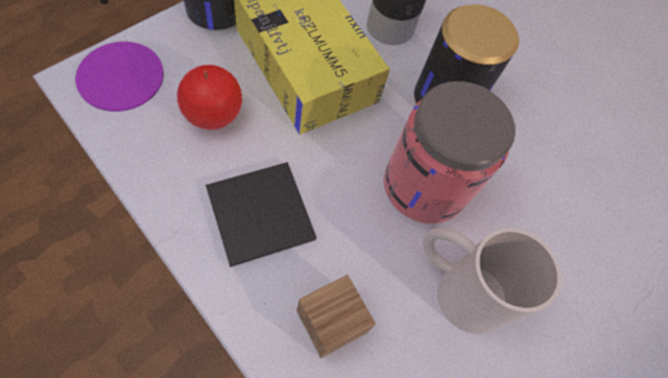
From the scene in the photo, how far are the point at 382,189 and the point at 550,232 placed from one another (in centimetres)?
17.4

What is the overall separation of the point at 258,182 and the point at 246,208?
0.031 m

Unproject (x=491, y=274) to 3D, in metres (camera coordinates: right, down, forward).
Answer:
(0.149, 0.081, 0.481)

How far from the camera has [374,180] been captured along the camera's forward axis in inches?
20.31

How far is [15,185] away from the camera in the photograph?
4.451 ft

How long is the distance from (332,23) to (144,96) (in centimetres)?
21.8

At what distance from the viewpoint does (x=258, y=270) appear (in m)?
0.458

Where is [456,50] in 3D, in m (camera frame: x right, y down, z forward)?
(0.113, -0.128, 0.464)

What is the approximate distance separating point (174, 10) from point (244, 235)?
1.012ft

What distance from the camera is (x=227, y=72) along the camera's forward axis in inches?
19.23

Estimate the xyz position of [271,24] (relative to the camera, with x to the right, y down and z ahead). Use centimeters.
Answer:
(-6.6, -17.4, 51.6)

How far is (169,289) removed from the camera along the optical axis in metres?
1.285

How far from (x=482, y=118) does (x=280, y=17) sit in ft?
0.804

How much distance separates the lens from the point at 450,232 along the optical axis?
0.410m

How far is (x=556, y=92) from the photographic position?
1.957 feet

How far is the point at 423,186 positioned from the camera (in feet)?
1.434

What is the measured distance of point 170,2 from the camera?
1.724 m
